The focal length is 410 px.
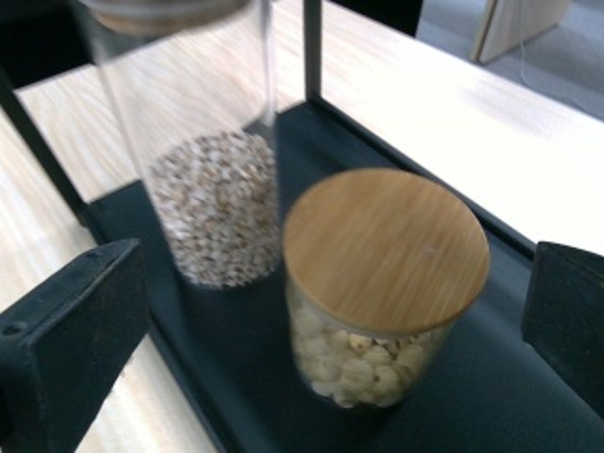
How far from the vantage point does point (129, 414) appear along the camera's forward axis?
8.63 inches

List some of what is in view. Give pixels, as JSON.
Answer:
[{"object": "tall jar", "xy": [212, 178]}, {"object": "short jar", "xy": [382, 284]}]

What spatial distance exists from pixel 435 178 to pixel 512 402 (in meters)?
0.17

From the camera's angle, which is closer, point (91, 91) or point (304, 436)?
point (304, 436)

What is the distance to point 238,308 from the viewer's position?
0.26 m

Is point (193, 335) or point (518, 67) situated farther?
point (518, 67)

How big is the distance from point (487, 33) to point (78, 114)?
5.580ft

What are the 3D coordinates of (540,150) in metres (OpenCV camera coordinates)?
(0.198, -0.064, 0.342)

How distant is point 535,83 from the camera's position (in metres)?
1.68

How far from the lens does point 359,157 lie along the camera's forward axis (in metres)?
0.35

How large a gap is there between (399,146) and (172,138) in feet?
0.73

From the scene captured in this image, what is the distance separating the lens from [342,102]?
39.4cm

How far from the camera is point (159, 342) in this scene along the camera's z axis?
0.24 meters

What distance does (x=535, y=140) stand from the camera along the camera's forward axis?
351mm

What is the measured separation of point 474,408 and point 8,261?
1.010 feet

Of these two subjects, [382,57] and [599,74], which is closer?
[382,57]

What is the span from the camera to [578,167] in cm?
32.7

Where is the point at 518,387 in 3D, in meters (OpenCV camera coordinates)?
(0.117, 0.088, 0.223)
